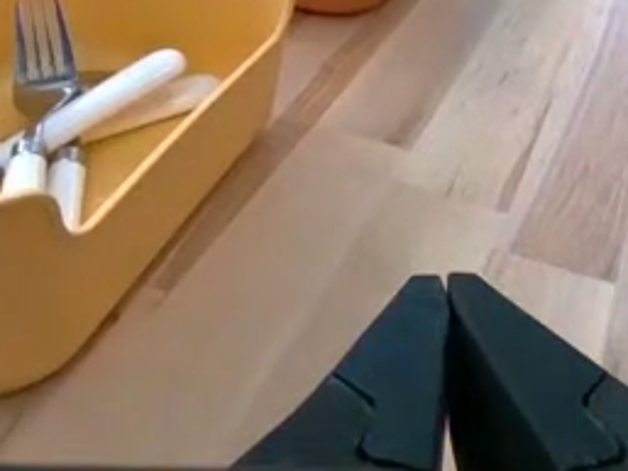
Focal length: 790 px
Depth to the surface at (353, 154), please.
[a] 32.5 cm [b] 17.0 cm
[a]
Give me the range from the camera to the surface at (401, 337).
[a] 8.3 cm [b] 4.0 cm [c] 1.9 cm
[a]
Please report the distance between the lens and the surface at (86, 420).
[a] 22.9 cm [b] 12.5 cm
[a]
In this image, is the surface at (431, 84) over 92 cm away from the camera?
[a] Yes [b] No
[b]
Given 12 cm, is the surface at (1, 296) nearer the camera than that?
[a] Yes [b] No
[b]
